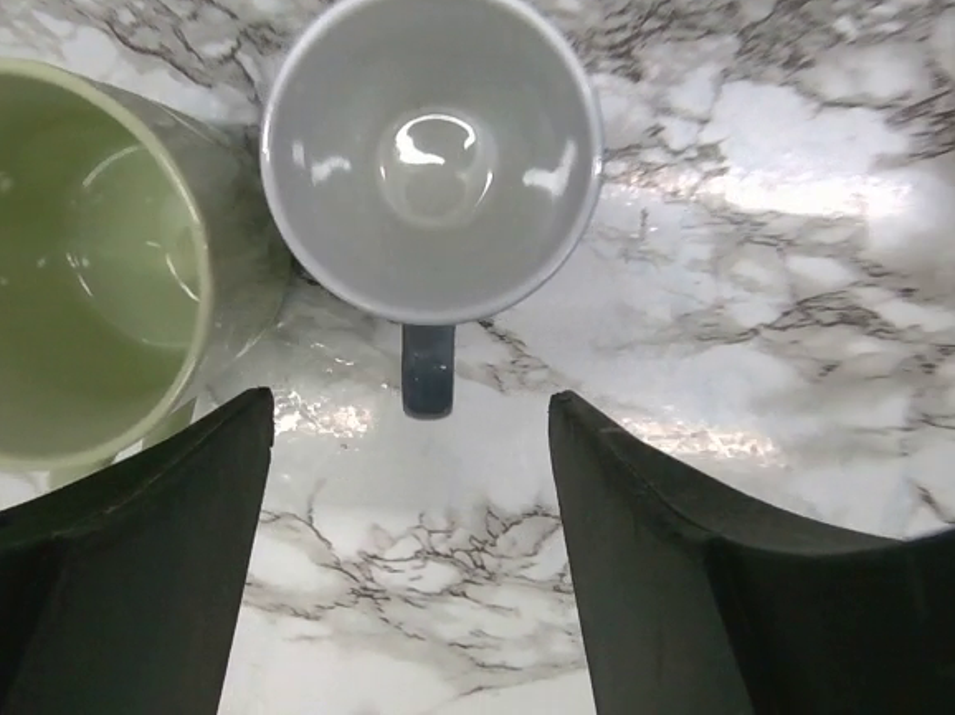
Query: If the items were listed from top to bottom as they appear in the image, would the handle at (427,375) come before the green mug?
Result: No
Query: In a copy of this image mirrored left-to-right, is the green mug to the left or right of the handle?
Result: Right
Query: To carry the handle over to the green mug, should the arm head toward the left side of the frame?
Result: Yes
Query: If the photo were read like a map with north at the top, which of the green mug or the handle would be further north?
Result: The green mug
